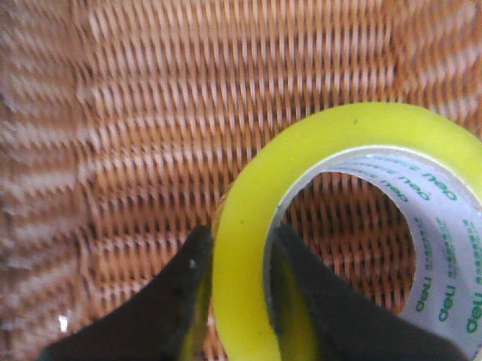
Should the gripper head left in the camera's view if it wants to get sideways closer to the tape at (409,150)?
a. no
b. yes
a
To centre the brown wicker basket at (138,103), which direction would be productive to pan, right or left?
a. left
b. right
a
